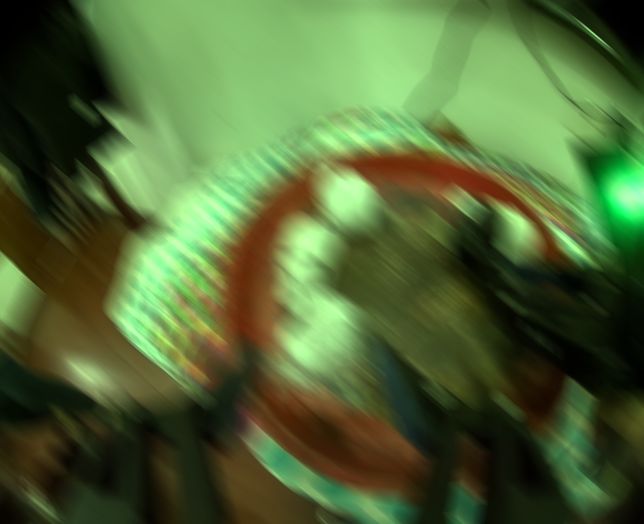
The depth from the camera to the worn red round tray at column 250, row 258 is 21 cm.
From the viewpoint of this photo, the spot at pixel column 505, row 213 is 16 cm away.
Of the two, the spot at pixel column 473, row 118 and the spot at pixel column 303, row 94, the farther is the spot at pixel column 303, row 94.
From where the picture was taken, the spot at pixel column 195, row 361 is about 17 cm away.
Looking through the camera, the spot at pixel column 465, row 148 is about 32 cm away.
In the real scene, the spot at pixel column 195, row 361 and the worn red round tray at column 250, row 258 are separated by 10 cm, point to point.
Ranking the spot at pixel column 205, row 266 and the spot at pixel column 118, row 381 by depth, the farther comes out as the spot at pixel column 118, row 381.
